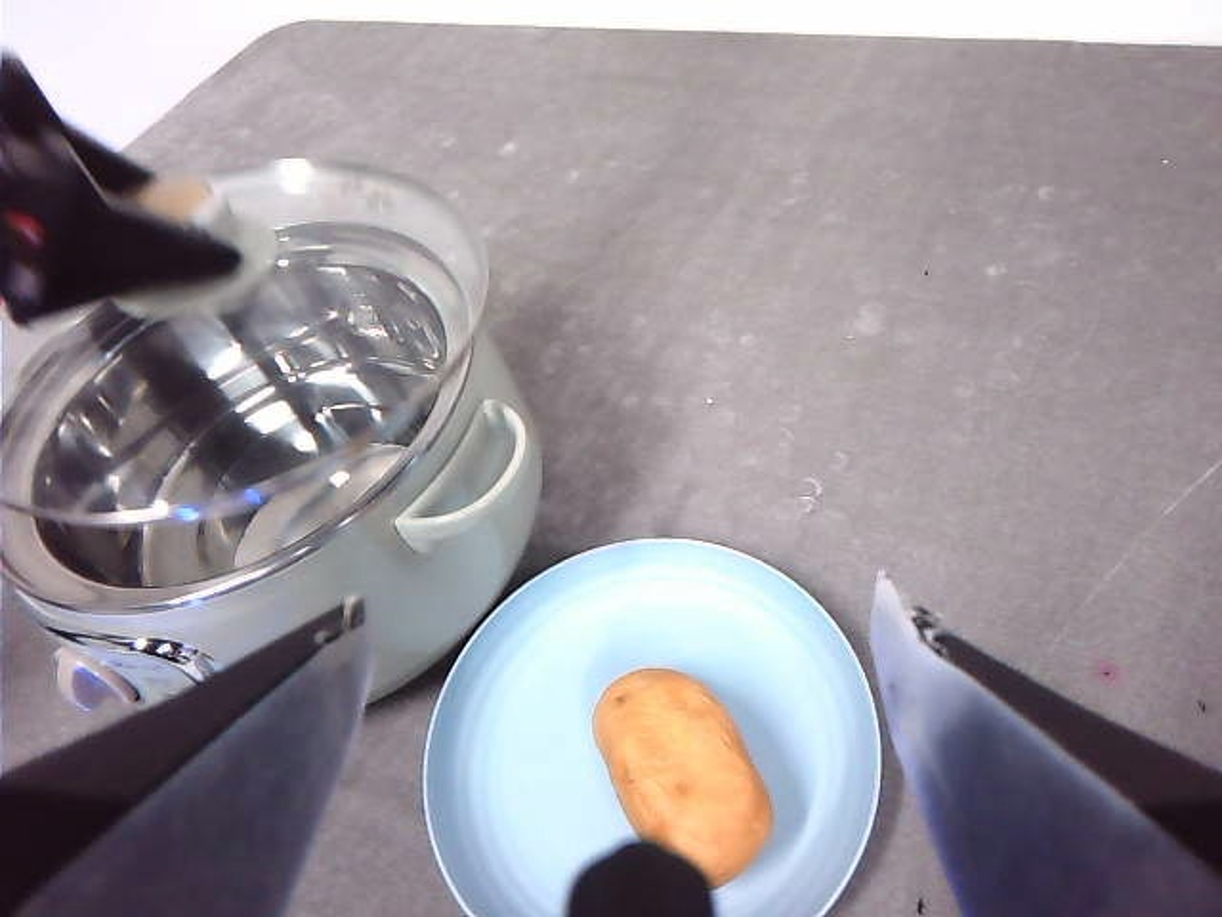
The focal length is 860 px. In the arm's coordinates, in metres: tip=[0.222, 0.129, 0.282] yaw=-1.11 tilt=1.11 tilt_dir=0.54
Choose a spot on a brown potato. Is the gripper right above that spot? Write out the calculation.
Brown potato: pixel (680, 770)
Where the gripper would land: below the picture
Error right in the picture ≈ -0.010 m
Error up in the picture ≈ 0.059 m
Picture right, in the arm's axes = (cos(yaw), sin(yaw)) = (cos(-1.11), sin(-1.11)) = (0.445, -0.896)
Picture up, in the arm's axes = (-sin(yaw), cos(yaw)) = (0.896, 0.445)
Move = error right × picture right + error up × picture up = -0.010 × (0.445, -0.896) + 0.059 × (0.896, 0.445) = (0.048, 0.035) m
New position = tip + move = (0.222, 0.129) + (0.048, 0.035) = (0.270, 0.164) m
Length of the move = √(0.048² + 0.035²) = 0.059 m
Lined up (within 0.02 m)? 0.059 ≥ 0.02, so no
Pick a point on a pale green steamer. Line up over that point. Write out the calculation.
Pale green steamer: pixel (447, 553)
Where the gripper would land: below the picture
Error right in the picture ≈ -0.106 m
Error up in the picture ≈ 0.149 m
Picture right, in the arm's axes = (cos(yaw), sin(yaw)) = (cos(-1.11), sin(-1.11)) = (0.445, -0.896)
Picture up, in the arm's axes = (-sin(yaw), cos(yaw)) = (0.896, 0.445)
Move = error right × picture right + error up × picture up = -0.106 × (0.445, -0.896) + 0.149 × (0.896, 0.445) = (0.086, 0.161) m
New position = tip + move = (0.222, 0.129) + (0.086, 0.161) = (0.308, 0.290) m
Length of the move = √(0.086² + 0.161²) = 0.183 m
Lined up to begin with (within 0.02 m)? 0.183 ≥ 0.02, so no
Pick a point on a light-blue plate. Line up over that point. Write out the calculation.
Light-blue plate: pixel (516, 746)
Where the gripper would land: below the picture
Error right in the picture ≈ -0.090 m
Error up in the picture ≈ 0.097 m
Picture right, in the arm's axes = (cos(yaw), sin(yaw)) = (cos(-1.11), sin(-1.11)) = (0.445, -0.896)
Picture up, in the arm's axes = (-sin(yaw), cos(yaw)) = (0.896, 0.445)
Move = error right × picture right + error up × picture up = -0.090 × (0.445, -0.896) + 0.097 × (0.896, 0.445) = (0.047, 0.124) m
New position = tip + move = (0.222, 0.129) + (0.047, 0.124) = (0.269, 0.253) m
Length of the move = √(0.047² + 0.124²) = 0.133 m
Lined up to begin with (within 0.02 m)? 0.133 ≥ 0.02, so no
